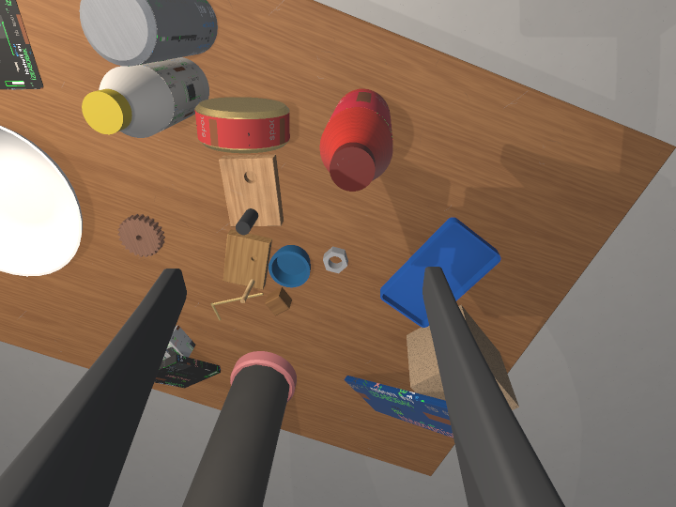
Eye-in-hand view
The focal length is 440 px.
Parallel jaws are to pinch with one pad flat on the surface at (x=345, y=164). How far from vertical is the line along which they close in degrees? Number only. 0
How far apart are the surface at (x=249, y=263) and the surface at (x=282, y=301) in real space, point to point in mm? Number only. 61
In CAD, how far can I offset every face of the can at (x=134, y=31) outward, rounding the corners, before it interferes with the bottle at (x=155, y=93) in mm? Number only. 5
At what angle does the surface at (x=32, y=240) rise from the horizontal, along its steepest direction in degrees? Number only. 29
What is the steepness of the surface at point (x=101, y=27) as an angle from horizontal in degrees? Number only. 0
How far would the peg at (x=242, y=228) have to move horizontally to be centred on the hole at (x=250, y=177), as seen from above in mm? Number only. 43
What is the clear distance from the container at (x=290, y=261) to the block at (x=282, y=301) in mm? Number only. 16
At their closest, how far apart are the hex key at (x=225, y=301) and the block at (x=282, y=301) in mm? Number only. 6
